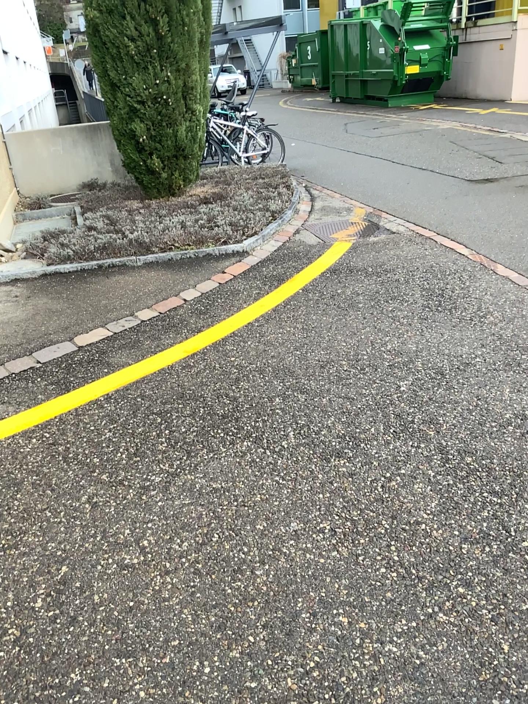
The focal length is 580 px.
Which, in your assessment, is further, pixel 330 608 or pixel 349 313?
pixel 349 313

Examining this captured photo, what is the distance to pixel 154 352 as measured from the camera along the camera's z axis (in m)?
3.40

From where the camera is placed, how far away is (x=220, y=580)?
1.87m

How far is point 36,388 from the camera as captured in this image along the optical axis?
10.1ft

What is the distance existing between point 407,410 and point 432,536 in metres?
0.82

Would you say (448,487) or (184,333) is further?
(184,333)

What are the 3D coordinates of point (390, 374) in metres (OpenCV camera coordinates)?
(0.67, 0.15, 3.05)

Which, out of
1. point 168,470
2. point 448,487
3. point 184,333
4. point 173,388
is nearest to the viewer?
point 448,487

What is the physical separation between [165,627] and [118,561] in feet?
1.05

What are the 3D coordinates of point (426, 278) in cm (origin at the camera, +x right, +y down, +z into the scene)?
(121, -49, 431)

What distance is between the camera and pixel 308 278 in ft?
14.3

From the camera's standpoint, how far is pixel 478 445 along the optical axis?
2.45 metres

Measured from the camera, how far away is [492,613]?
1.72 metres

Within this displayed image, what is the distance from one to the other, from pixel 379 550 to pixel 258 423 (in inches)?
35.7

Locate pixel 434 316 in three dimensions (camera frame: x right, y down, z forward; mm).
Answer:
(1086, -178, 3695)

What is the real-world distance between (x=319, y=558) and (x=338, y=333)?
1791 mm

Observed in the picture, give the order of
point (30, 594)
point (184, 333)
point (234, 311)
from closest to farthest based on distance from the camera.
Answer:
point (30, 594), point (184, 333), point (234, 311)

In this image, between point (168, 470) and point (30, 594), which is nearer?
point (30, 594)

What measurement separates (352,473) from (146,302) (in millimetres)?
2259

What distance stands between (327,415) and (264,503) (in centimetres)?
66

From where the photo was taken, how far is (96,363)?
3287 mm

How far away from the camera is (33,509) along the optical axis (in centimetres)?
220

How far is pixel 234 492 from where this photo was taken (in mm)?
2258
